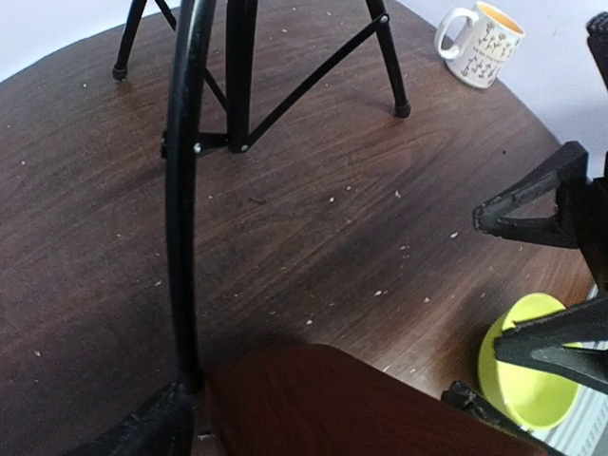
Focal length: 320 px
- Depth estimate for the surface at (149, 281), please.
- 22.0 cm
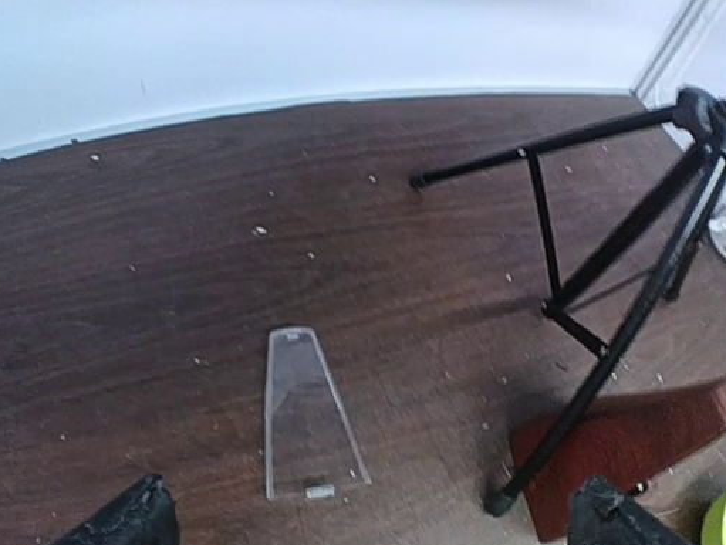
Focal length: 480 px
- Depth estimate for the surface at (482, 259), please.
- 48.2 cm
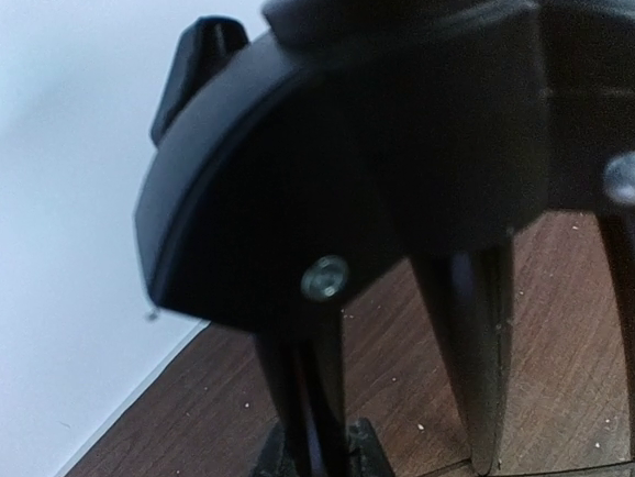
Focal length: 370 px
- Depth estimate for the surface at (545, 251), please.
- 33.8 cm
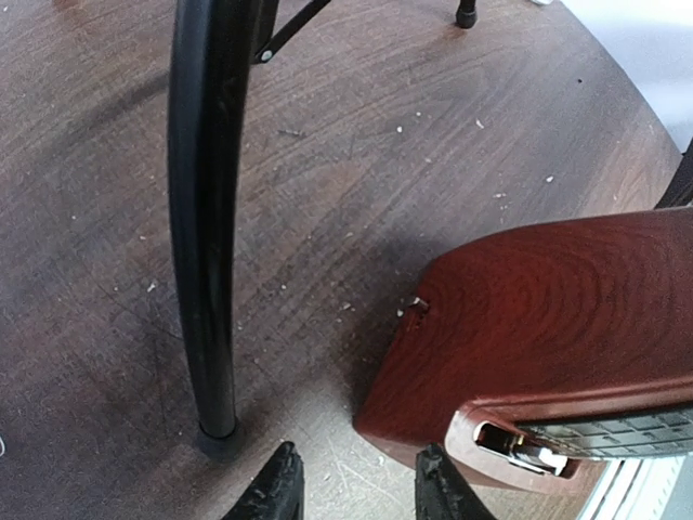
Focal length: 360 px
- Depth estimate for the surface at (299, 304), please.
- 16.4 cm
